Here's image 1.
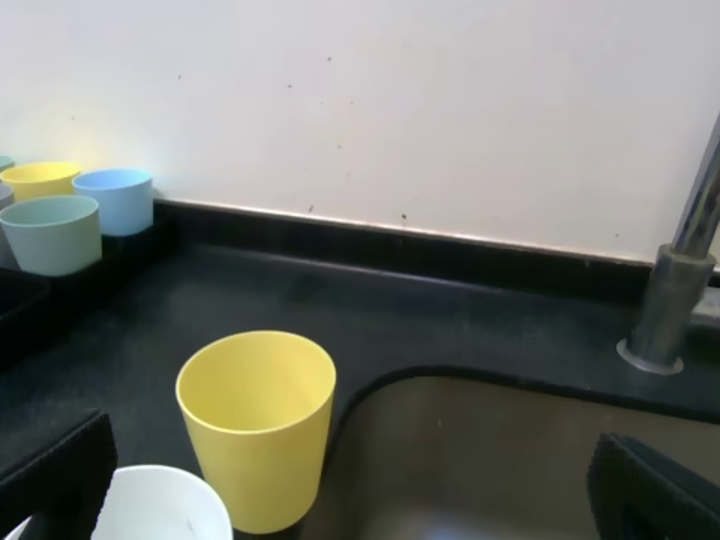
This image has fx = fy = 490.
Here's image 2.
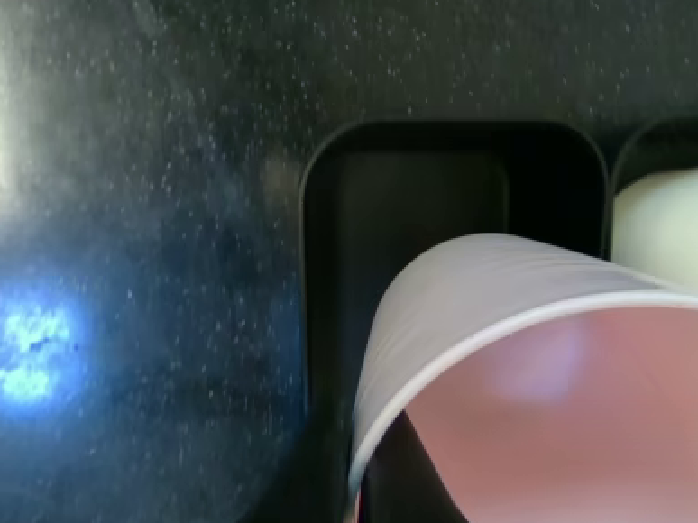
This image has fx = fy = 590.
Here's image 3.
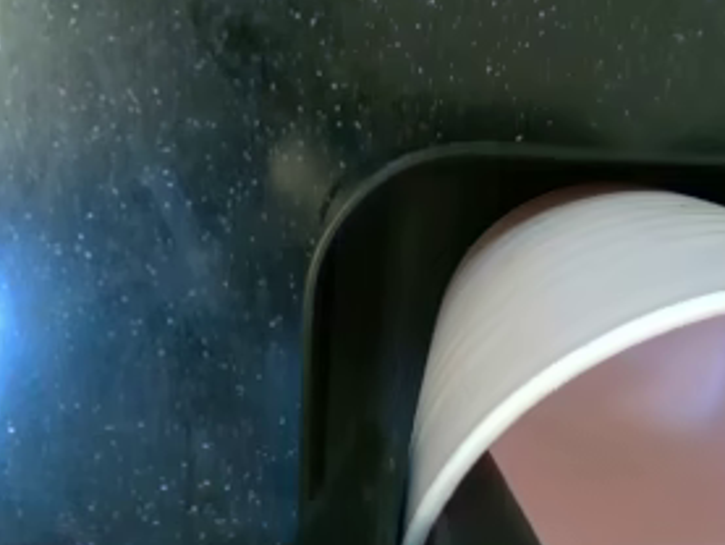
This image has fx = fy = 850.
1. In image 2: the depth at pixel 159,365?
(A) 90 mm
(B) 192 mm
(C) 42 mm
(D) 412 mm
B
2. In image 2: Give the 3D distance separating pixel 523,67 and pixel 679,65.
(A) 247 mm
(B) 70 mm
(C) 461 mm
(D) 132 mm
B
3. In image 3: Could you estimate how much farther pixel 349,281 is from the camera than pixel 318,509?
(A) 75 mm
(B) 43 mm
A
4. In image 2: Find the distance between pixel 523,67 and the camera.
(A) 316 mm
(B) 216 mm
B
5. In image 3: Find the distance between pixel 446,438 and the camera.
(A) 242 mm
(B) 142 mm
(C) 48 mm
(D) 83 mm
D
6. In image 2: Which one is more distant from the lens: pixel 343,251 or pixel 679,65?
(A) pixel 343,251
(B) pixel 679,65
B
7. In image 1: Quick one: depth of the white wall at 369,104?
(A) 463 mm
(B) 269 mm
A
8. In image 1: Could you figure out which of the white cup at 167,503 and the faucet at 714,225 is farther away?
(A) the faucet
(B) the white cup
A
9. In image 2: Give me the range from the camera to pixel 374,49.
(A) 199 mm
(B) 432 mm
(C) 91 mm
A
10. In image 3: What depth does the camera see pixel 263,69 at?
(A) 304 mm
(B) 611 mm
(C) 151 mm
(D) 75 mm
C
